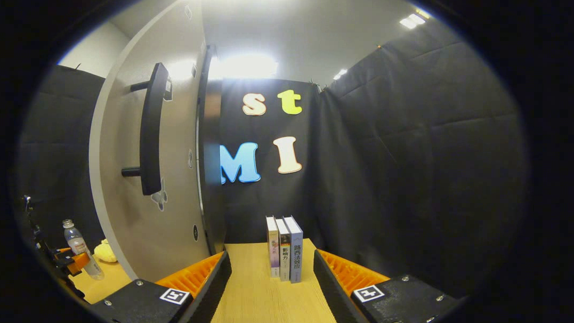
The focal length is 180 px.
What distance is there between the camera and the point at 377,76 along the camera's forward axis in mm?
748

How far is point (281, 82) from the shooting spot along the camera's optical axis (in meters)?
1.405

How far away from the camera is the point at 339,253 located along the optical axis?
90.5 centimetres

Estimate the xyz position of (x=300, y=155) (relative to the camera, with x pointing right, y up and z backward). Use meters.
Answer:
(0.100, 0.046, -1.218)

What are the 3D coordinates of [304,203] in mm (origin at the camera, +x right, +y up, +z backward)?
(125, -324, -1132)

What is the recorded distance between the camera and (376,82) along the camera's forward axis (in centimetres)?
76.7

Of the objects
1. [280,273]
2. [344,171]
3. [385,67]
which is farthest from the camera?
[344,171]

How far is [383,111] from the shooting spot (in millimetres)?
737

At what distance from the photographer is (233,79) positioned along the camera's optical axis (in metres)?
1.293

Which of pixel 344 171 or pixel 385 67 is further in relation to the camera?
pixel 344 171

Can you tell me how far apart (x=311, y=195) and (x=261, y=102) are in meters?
0.896

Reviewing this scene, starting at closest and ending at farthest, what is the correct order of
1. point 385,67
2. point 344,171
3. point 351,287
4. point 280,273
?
point 351,287, point 280,273, point 385,67, point 344,171

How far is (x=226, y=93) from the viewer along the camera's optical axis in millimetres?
1224

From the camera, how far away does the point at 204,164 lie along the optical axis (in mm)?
403

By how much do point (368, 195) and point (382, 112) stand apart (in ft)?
1.627

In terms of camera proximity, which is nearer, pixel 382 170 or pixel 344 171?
pixel 382 170

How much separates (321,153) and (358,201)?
48.1 cm

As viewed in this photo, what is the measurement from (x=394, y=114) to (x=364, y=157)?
32.3 centimetres

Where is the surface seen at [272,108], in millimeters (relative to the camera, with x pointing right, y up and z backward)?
(-109, 473, -1284)

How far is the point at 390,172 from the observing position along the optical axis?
0.694 meters

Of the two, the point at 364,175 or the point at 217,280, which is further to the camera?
the point at 364,175

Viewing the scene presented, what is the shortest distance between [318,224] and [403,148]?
835 mm

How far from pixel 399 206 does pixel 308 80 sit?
1.489 m
